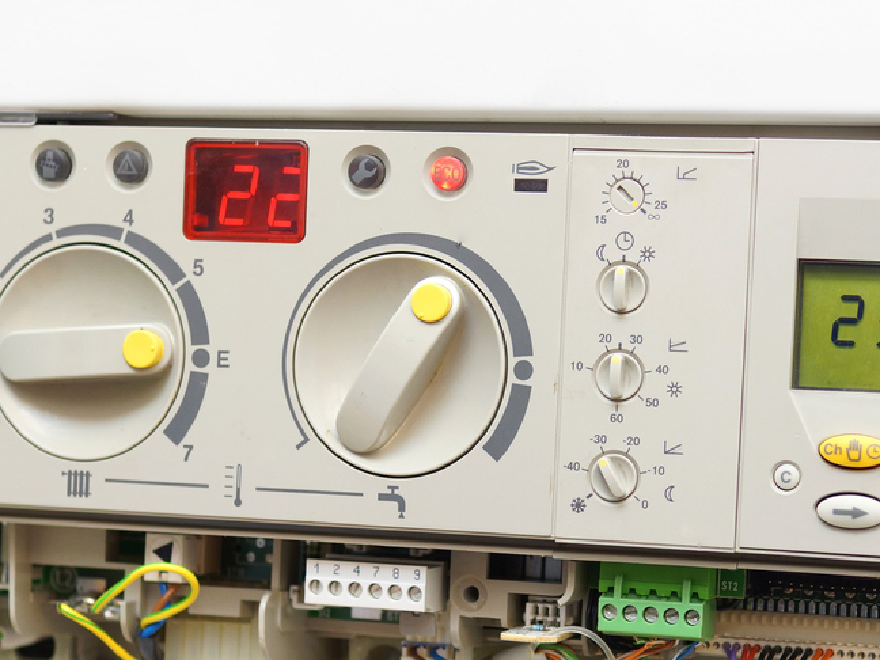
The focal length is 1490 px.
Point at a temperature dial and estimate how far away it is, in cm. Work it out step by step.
Position in the image: (399, 364)
Opposite edges: (398, 475), (399, 253)
Apparent size = sqrt((399 - 398)^2 + (475 - 253)^2) = 222 px
Actual size ≈ 4.9 cm
Distance from the camera = focal length * actual size / apparent size = 1490 * 4.9 / 222 = 32.9 cm
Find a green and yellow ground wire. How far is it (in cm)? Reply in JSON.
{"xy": [144, 622], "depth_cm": 34.9}
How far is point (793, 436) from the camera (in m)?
0.310
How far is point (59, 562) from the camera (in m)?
0.359
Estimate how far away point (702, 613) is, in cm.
32.2
